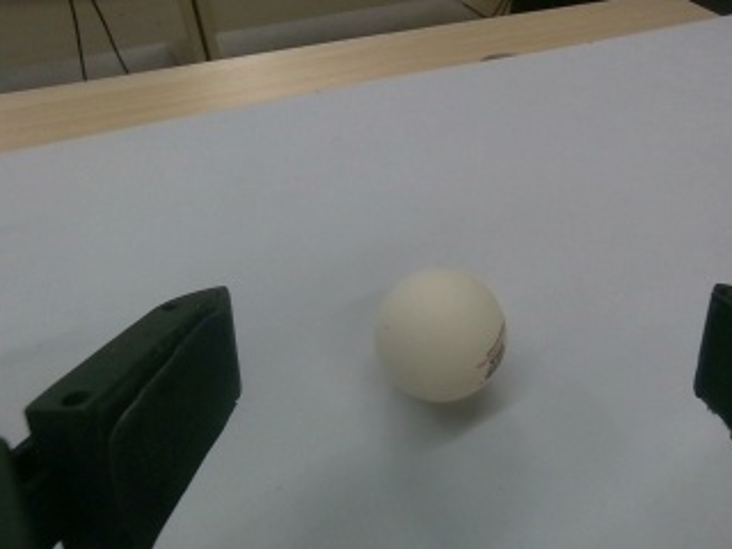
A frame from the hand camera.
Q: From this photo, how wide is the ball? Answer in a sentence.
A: The physical width of the ball comes out to 3.6 cm.
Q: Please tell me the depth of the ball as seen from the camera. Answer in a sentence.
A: The distance from the camera to the ball is 13.4 cm.
